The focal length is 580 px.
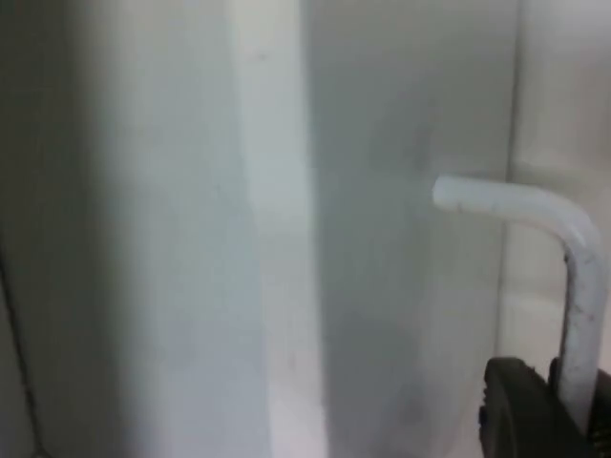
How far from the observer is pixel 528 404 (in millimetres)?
120

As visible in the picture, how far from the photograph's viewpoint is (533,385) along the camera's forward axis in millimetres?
126

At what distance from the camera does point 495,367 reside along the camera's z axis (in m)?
0.136
